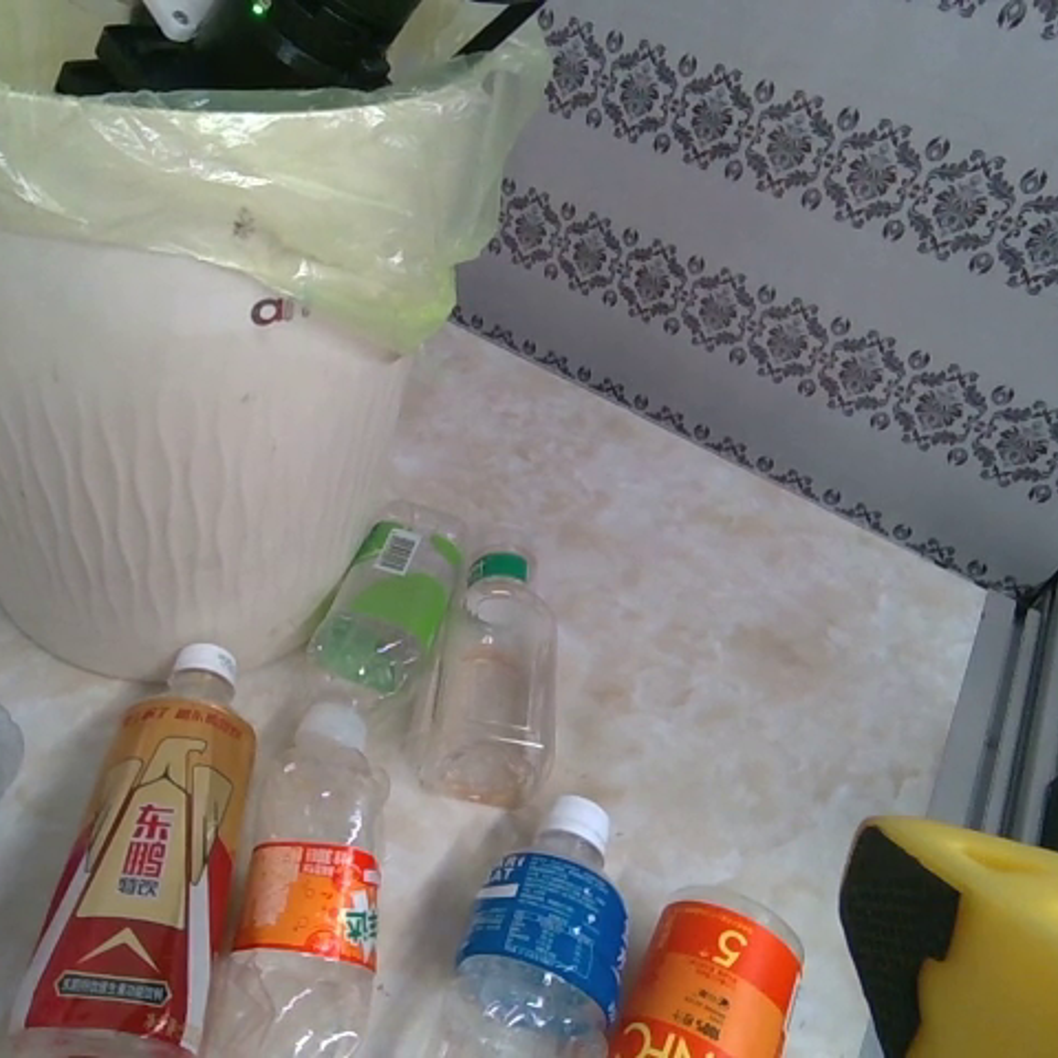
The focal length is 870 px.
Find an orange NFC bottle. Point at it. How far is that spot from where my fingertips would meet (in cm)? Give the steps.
Where the fingertips would meet: at (413, 852), depth ≈ 9.4 cm
Orange NFC bottle: at (713, 997), depth ≈ 32.0 cm
Ahead = object depth - fingertip depth = 32.0 - 9.4 = 22.6 cm
Right of the fingertips ≈ 11.3 cm
Down from the fingertips ≈ 13.7 cm
Straight-line distance = √(ahead² + right² + down²) = √(22.6² + 11.3² + 13.7²) = 28.7 cm
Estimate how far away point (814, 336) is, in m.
0.661
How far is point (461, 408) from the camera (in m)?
0.673
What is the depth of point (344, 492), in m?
0.412
